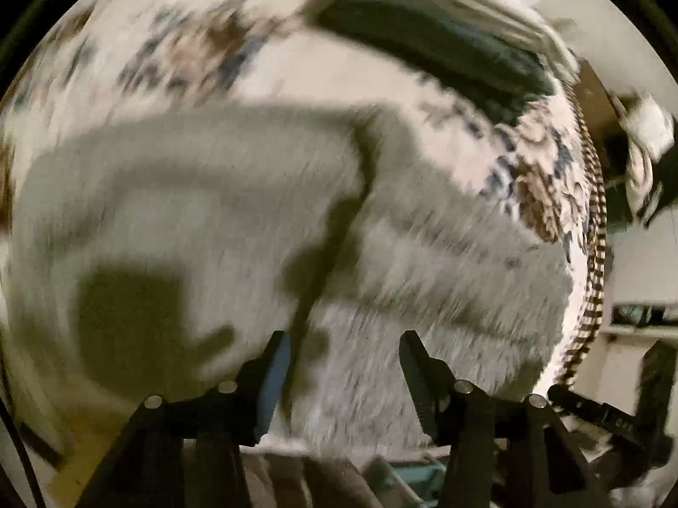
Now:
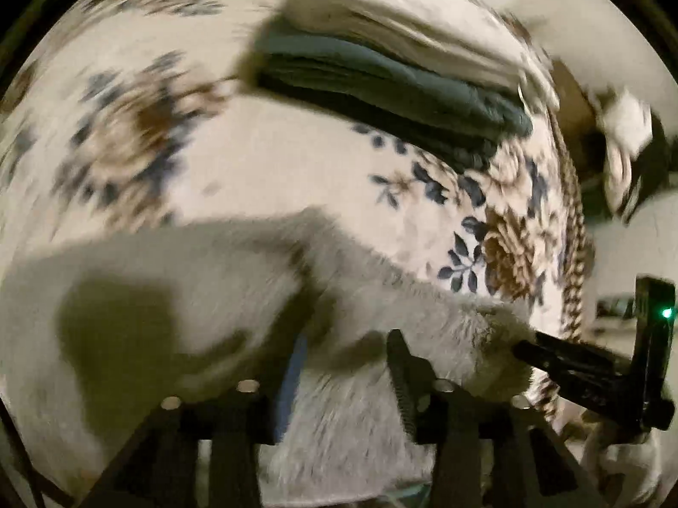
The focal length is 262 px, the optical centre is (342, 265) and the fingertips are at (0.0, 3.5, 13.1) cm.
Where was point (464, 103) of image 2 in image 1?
[494, 53]
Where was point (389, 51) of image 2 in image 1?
[432, 5]
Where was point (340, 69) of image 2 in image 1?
[391, 15]
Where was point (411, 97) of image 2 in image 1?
[450, 47]
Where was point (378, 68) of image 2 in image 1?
[422, 17]
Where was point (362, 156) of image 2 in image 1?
[409, 87]
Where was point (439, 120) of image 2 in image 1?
[474, 71]
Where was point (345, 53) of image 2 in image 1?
[396, 1]
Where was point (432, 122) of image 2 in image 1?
[468, 72]
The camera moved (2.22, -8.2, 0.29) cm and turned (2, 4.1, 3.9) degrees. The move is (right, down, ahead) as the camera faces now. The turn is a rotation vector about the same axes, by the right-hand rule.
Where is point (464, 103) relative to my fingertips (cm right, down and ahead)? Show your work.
In image 1: (494, 53)
Lens distortion: too large to triangulate
Estimated depth ≈ 19.5 cm
Right of the camera ≈ 11.7 cm
Down from the camera ≈ -15.5 cm
From the fingertips = (right, down, depth) - fingertips = (11.7, -15.5, 19.5) - (0.0, 3.5, 13.1) = (11.7, -19.0, 6.4) cm
If I closed now, would that point be between the fingertips? no
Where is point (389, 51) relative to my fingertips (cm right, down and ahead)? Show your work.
In image 1: (432, 5)
Lens distortion: too large to triangulate
Estimated depth ≈ 16.3 cm
Right of the camera ≈ 4.0 cm
Down from the camera ≈ -18.1 cm
From the fingertips = (right, down, depth) - fingertips = (4.0, -18.1, 16.3) - (0.0, 3.5, 13.1) = (4.0, -21.6, 3.2) cm
If I closed now, would that point be between the fingertips? no
